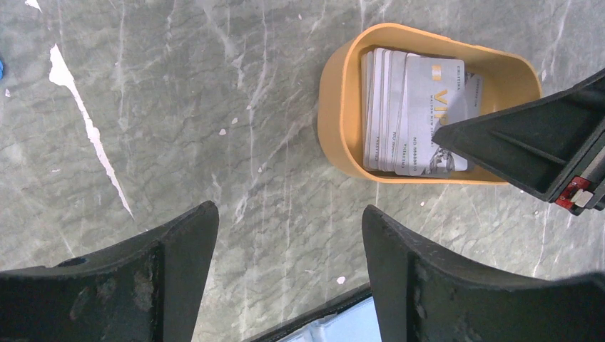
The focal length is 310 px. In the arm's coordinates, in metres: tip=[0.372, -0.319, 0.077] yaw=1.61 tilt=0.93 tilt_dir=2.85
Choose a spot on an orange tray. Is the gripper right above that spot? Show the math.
Orange tray: at (511, 85)
Spot straight below the gripper: (253, 195)
Offset right in the picture ≈ 0.220 m
Offset up in the picture ≈ 0.091 m
Picture right, in the arm's axes = (cos(yaw), sin(yaw)) = (cos(1.61), sin(1.61)) = (-0.039, 0.999)
Picture up, in the arm's axes = (-sin(yaw), cos(yaw)) = (-0.999, -0.039)
Move = offset right * picture right + offset up * picture up = 0.220 * (-0.039, 0.999) + 0.091 * (-0.999, -0.039) = (-0.099, 0.216) m
Goal = tip + move = (0.372, -0.319) + (-0.099, 0.216) = (0.273, -0.103) m
Length of the move = sqrt((-0.099)^2 + 0.216^2) = 0.238 m
Lined up (within 0.02 m)? 0.238 >= 0.02, so no
